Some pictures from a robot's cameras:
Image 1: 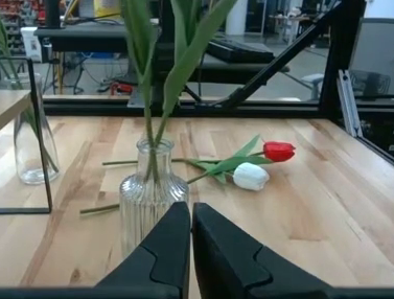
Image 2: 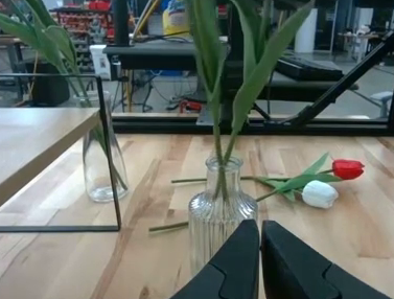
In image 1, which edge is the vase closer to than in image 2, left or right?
left
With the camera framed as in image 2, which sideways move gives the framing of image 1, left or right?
right
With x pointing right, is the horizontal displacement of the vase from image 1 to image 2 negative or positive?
positive
